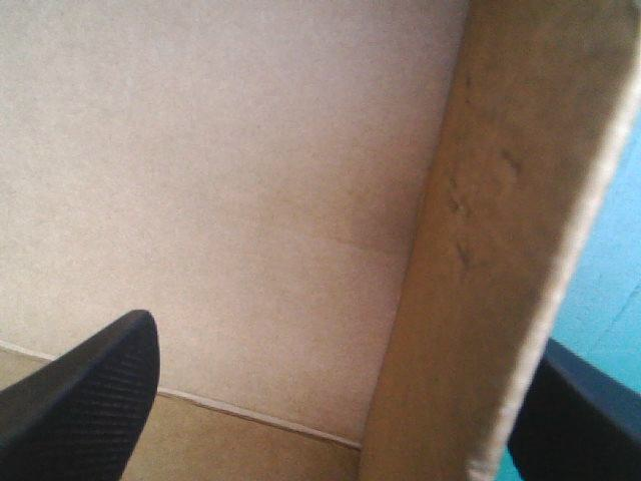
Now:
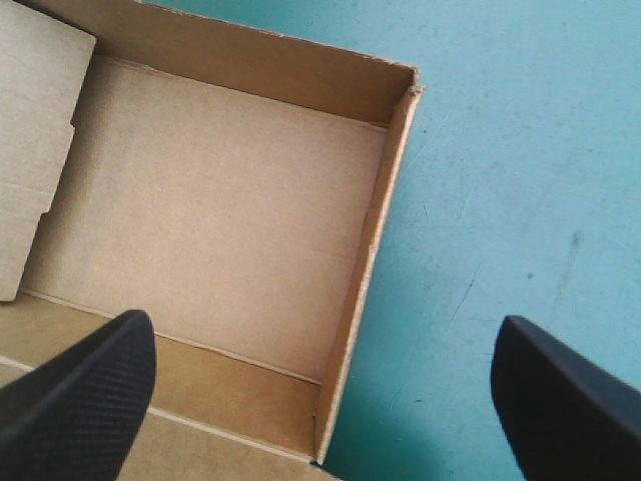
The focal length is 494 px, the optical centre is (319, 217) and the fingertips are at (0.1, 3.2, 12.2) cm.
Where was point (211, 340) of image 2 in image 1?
[175, 381]
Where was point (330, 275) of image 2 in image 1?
[360, 282]
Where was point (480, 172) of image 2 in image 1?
out of view
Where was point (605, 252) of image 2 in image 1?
out of view
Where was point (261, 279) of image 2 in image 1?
[241, 290]
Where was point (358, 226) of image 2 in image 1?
[410, 195]
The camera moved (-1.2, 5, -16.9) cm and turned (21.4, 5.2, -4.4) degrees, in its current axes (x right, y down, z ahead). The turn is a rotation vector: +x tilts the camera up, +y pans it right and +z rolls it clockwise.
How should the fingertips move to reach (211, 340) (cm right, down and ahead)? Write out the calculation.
Same point in image 1: (175, 381)
Lens distortion: small
With the camera's turn undone = (175, 381) rotated by (-21.4, -5.2, 4.4) degrees = (60, 622)
Parallax in y = 622 - 340 = 282 px
Pixels from centre = 622 - 217 = 405 px
Depth = (focal length * move down - pixels from centre * move ahead) / parallax = (494 * 5 - 405 * (-16.9)) / 282 = (2470 - (-6844.5)) / 282 = 9314.5 / 282 = 33.0 cm
Right of the camera = (x - centre x) * depth / focal length = (211 - 319) * 33.0 / 494 = -7.2 cm
Down from the camera = (y - centre y) * depth / focal length = (340 - 217) * 33.0 / 494 = 8.2 cm
Offset = (right, down, depth) - fingertips = (-7.2, 8.2, 33.0) - (0.1, 3.2, 12.2) = (-7.3, 5.0, 20.8) cm
Would the fingertips close on that exact spot? no
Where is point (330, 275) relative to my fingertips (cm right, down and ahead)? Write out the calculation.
Same point in image 1: (360, 282)
Lens distortion: small
With the camera's turn undone = (360, 282) rotated by (-21.4, -5.2, 4.4) degrees = (303, 491)
Parallax in y = 491 - 275 = 216 px
Pixels from centre = 491 - 217 = 274 px
Depth = (focal length * move down - pixels from centre * move ahead) / parallax = (494 * 5 - 274 * (-16.9)) / 216 = (2470 - (-4630.6)) / 216 = 7100.6 / 216 = 32.9 cm
Right of the camera = (x - centre x) * depth / focal length = (330 - 319) * 32.9 / 494 = 0.7 cm
Down from the camera = (y - centre y) * depth / focal length = (275 - 217) * 32.9 / 494 = 3.9 cm
Offset = (right, down, depth) - fingertips = (0.7, 3.9, 32.9) - (0.1, 3.2, 12.2) = (0.6, 0.7, 20.7) cm
Would the fingertips close on that exact spot? no
